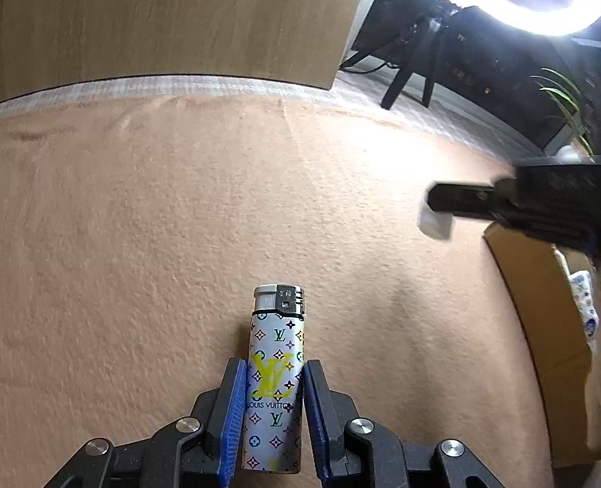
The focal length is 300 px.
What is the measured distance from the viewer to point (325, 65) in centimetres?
31.7

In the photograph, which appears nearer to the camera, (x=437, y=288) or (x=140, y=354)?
(x=140, y=354)

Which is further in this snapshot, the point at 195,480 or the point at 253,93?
the point at 253,93

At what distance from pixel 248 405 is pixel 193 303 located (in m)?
0.060

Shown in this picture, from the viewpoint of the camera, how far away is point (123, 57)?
23.1 cm

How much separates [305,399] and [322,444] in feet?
0.105

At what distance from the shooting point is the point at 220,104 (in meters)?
0.245

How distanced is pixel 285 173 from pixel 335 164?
1.96 inches

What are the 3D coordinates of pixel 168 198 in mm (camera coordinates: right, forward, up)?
(-78, 171, 30)

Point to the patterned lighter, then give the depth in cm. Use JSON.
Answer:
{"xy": [277, 380], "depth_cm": 10.4}

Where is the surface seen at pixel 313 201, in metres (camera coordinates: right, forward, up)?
(0.009, 0.207, 0.029)

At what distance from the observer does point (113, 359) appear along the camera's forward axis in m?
0.110

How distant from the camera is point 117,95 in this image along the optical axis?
22.5cm

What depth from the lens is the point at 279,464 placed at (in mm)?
87

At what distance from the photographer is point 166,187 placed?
0.175 m

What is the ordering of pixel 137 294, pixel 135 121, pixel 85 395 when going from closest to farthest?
pixel 85 395, pixel 137 294, pixel 135 121

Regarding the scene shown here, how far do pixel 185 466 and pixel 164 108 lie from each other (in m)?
0.254

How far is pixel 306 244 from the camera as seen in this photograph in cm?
18.3
